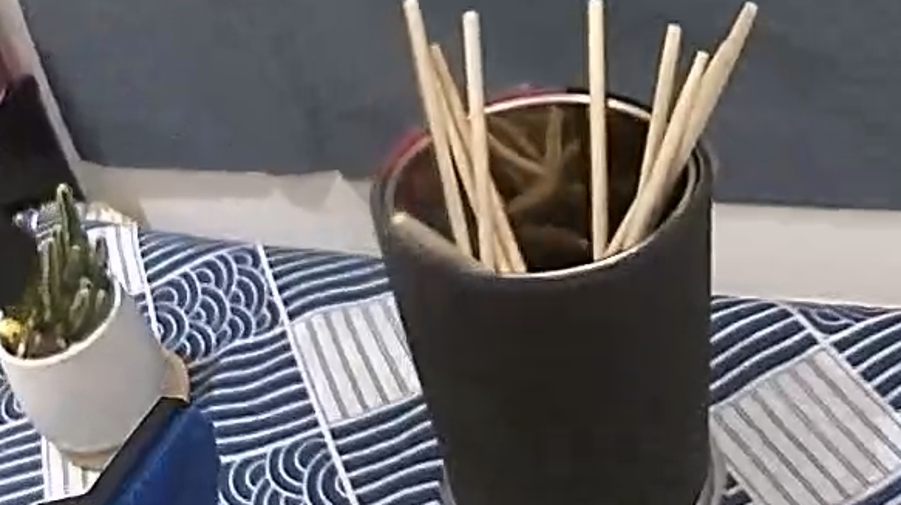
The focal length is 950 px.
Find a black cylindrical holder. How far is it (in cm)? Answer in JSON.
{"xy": [563, 385], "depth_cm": 27.8}
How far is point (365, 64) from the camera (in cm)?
52.8
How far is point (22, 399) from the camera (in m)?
0.380
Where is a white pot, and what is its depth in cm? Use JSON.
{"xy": [90, 391], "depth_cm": 38.1}
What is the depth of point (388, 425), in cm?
42.0
